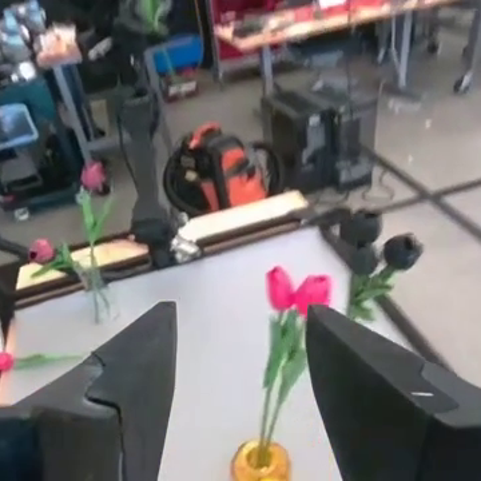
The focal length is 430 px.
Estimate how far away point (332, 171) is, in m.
2.618
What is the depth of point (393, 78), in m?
3.779
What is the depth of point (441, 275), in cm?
196.1
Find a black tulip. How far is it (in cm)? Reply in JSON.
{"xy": [404, 247], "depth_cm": 44.9}
